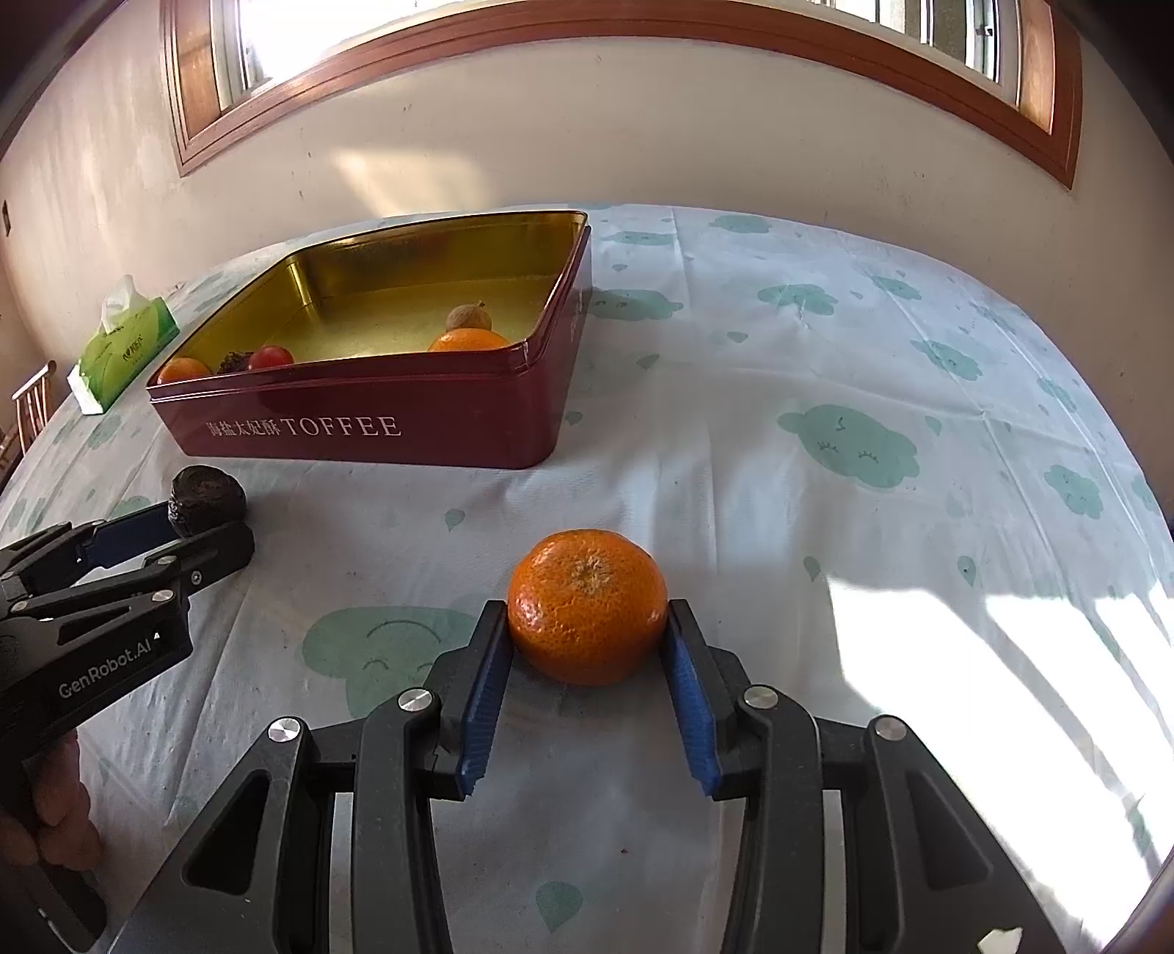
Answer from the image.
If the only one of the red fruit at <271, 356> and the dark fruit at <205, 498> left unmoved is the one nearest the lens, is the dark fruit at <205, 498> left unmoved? yes
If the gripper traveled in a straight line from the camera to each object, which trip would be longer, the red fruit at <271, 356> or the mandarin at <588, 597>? the red fruit
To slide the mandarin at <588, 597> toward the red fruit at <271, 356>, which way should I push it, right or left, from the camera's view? left
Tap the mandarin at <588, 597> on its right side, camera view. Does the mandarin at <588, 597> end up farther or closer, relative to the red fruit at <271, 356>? closer
